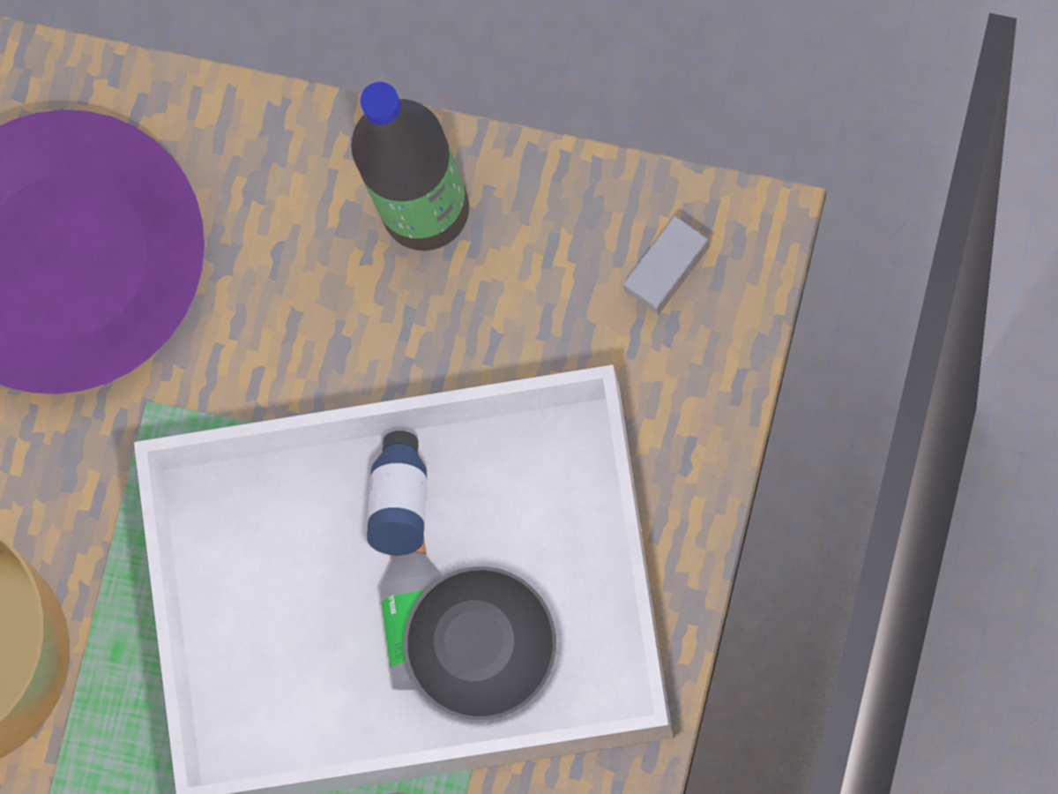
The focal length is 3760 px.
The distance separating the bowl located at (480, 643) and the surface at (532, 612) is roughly 0.05 metres.
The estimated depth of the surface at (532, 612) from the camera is 3.05 metres.
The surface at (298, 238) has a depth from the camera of 3.21 metres.
